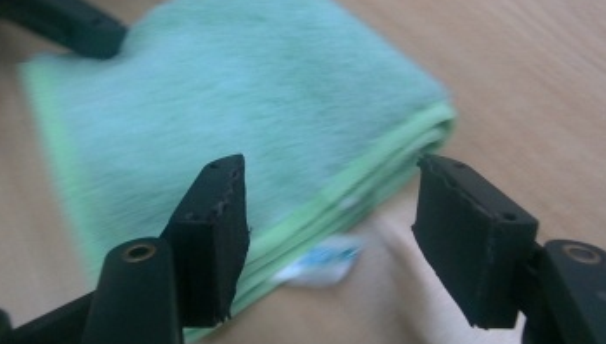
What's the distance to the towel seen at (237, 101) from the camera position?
14.4 cm

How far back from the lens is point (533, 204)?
13.3 cm

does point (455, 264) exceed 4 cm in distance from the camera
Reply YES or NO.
YES

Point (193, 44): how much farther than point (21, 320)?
3.0 cm

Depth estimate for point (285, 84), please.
14.3 cm

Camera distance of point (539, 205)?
13.3 cm

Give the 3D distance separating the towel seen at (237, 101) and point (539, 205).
11.5 cm

